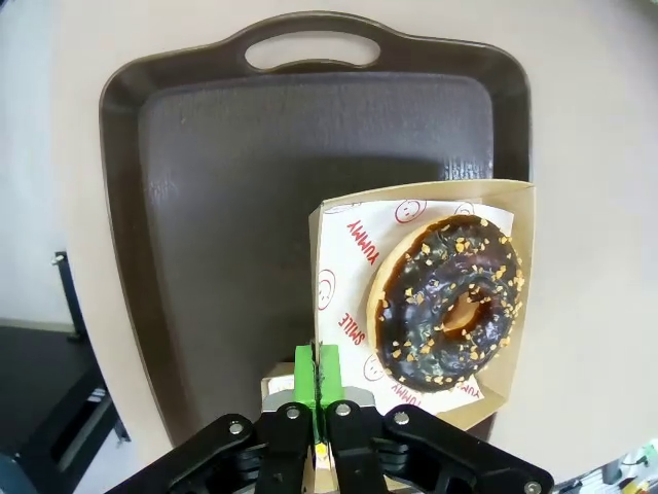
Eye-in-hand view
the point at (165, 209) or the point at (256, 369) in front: The point at (165, 209).
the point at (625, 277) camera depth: 27.9 centimetres.
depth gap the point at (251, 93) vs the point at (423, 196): 7.2 centimetres.
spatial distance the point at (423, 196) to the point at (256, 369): 20.3 centimetres.
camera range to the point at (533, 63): 22.7 centimetres.
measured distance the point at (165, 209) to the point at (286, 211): 8.8 centimetres.
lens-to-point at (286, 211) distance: 25.1 centimetres.
